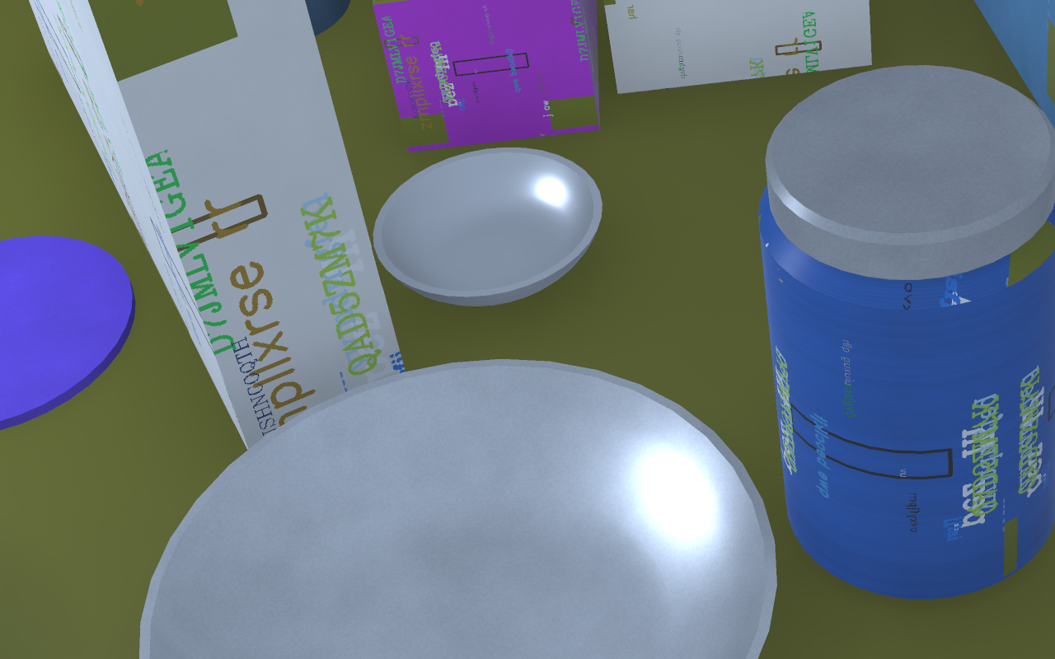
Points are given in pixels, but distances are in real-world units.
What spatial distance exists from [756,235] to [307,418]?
17.9 cm

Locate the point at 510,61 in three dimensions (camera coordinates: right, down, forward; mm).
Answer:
(-6, -99, 724)

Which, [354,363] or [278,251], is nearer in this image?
[278,251]

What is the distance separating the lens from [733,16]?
735mm

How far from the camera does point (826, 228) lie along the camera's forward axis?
0.478 m

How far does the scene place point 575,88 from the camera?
73.2cm

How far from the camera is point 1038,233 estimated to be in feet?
1.594

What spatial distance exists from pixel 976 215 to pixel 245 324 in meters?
0.240

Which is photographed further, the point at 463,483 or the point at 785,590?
the point at 463,483

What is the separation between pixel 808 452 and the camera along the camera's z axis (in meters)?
0.536

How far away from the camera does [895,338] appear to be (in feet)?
1.596

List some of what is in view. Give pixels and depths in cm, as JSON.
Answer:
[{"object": "jar", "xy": [914, 327], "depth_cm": 48.3}]

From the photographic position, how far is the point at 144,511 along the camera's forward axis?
0.633m

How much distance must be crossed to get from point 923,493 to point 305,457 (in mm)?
192

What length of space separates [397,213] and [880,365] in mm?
252

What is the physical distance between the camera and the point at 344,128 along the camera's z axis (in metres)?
0.772

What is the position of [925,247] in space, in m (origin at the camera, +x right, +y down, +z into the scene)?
(0.095, -0.020, 0.469)

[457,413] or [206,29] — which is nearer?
[206,29]
